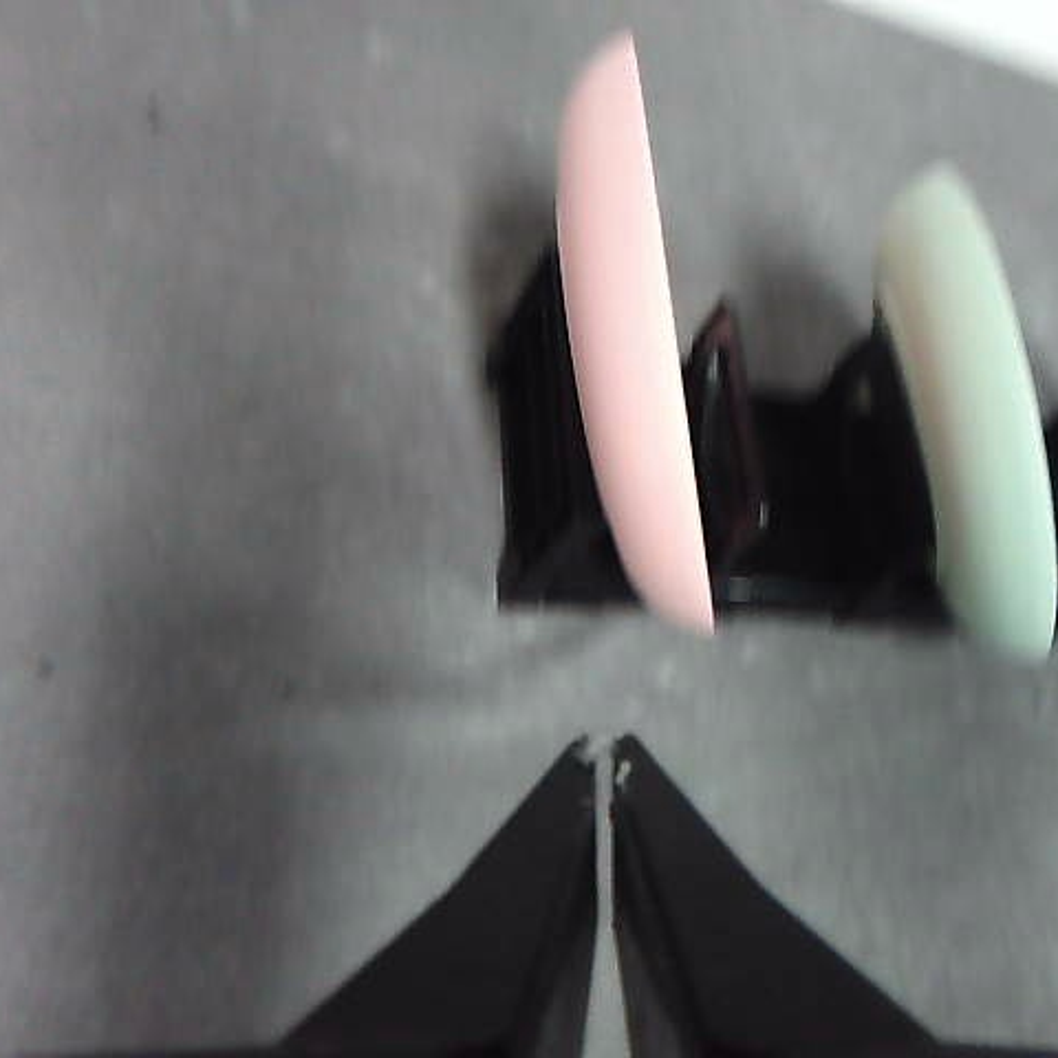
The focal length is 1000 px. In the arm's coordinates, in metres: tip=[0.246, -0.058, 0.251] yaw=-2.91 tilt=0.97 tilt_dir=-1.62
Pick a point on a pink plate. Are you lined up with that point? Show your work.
Pink plate: pixel (631, 331)
Spot straight below the gripper: (331, 1005)
Error right in the picture ≈ 0.036 m
Error up in the picture ≈ 0.148 m
Picture right, in the arm's axes = (cos(yaw), sin(yaw)) = (cos(-2.91), sin(-2.91)) = (-0.973, -0.230)
Picture up, in the arm's axes = (-sin(yaw), cos(yaw)) = (0.230, -0.973)
Move = error right × picture right + error up × picture up = 0.036 × (-0.973, -0.230) + 0.148 × (0.230, -0.973) = (-0.001, -0.152) m
Goal = tip + move = (0.246, -0.058) + (-0.001, -0.152) = (0.245, -0.210) m
Length of the move = √((-0.001)² + (-0.152)²) = 0.152 m
Lined up (within 0.02 m)? 0.152 ≥ 0.02, so no
